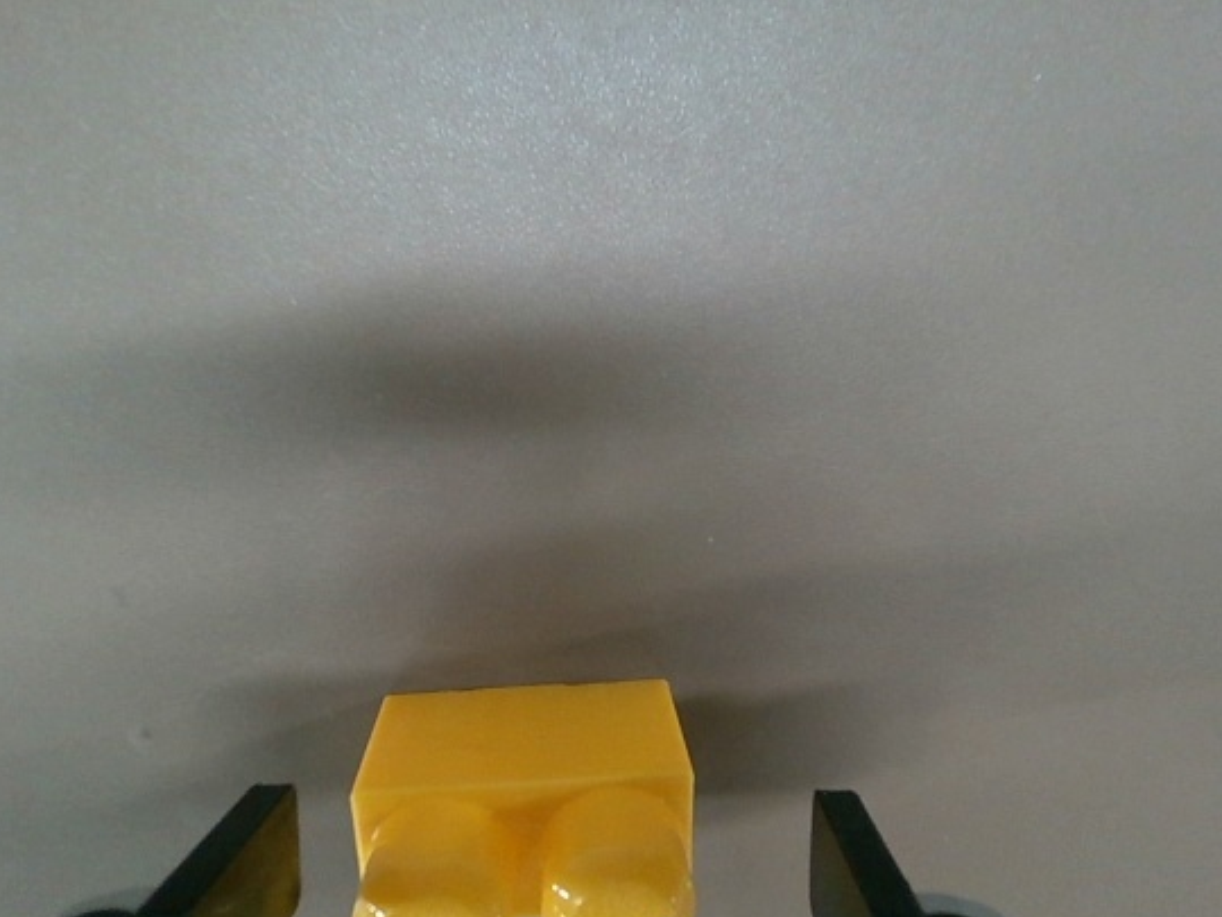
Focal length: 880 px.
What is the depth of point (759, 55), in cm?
16.6
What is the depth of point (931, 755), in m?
0.211
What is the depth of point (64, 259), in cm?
16.5
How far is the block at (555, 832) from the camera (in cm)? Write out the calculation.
True size ≈ 6.5 cm
Edges: (355, 844), (690, 825)
Apparent size = sqrt((690 - 355)^2 + (844 - 825)^2) = 336 px
Distance = focal length * true size / apparent size = 880 * 6.5 / 336 = 17.0 cm
